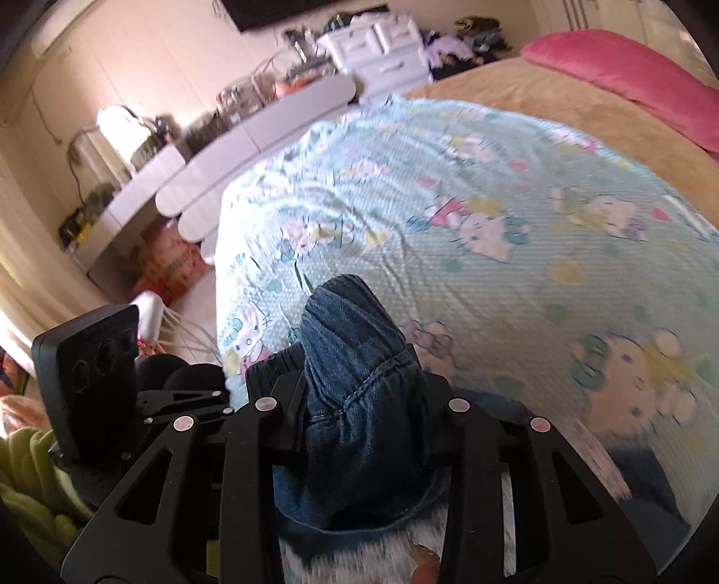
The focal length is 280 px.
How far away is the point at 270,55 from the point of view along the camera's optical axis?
1.15 meters

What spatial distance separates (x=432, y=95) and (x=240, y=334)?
2.392 feet

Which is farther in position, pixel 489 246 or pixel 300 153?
pixel 300 153

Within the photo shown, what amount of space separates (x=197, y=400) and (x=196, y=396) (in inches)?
0.42

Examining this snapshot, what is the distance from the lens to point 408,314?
0.24 meters

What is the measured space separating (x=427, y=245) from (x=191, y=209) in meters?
1.34

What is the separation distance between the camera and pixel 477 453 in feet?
0.18

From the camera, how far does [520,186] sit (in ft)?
0.91

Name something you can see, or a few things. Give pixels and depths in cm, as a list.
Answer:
- grey scalloped desk (224, 157): 112.9 cm
- tan blanket (517, 99): 44.5 cm
- pants (350, 350): 10.4 cm

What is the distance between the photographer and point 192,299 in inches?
55.43

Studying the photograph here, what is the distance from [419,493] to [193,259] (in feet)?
5.46

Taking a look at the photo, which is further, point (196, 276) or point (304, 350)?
point (196, 276)

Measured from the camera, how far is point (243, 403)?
0.24 meters

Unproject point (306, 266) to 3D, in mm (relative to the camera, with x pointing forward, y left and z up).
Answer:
(328, 62, 24)

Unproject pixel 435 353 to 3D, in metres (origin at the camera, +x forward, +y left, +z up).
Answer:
(0.206, -0.060, -0.052)

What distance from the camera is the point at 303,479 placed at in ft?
0.31

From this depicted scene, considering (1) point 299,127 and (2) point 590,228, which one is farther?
(1) point 299,127

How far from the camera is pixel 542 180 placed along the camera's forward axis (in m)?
0.27
